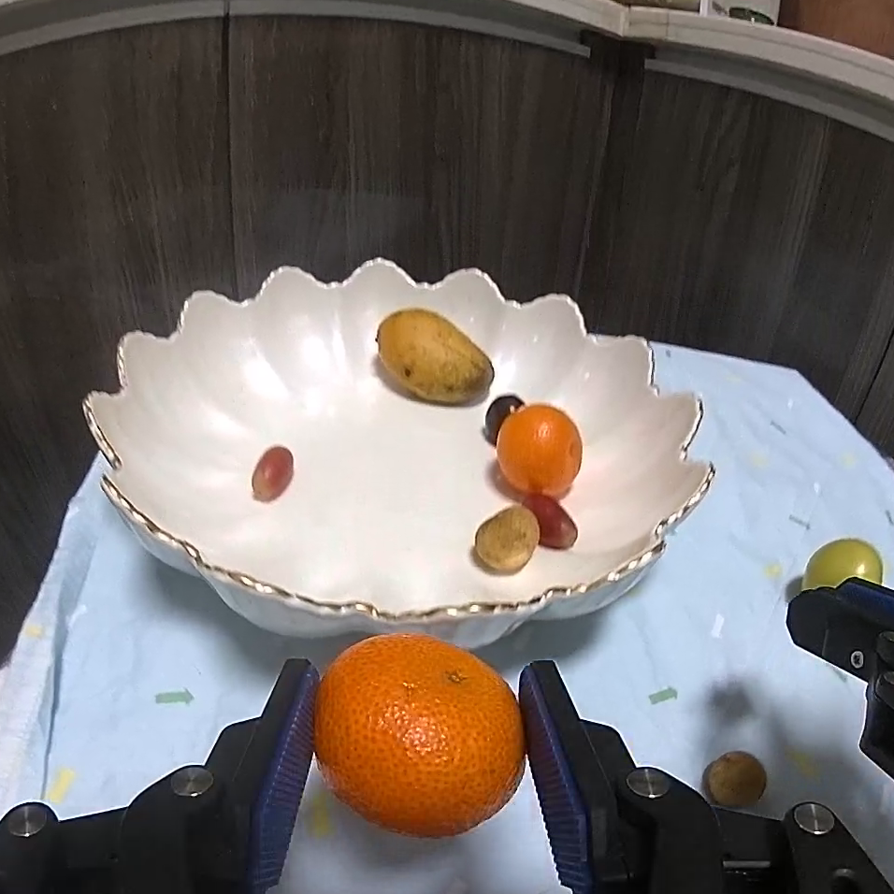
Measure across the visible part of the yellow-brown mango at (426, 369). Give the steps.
True size ≈ 5.3 cm
Edge pixels: (410, 399), (453, 322)
Apparent size = √((453 - 410)² + (399 - 322)²) = 88 px
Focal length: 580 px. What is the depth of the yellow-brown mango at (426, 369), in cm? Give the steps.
Depth = focal length × true size / apparent size = 580 × 5.3 / 88 = 34.9 cm
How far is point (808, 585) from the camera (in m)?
0.23
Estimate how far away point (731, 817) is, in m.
0.07
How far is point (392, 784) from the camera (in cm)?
9.4
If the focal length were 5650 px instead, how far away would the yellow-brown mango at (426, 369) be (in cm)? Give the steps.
Depth = focal length × true size / apparent size = 5650 × 5.3 / 88 = 340.3 cm
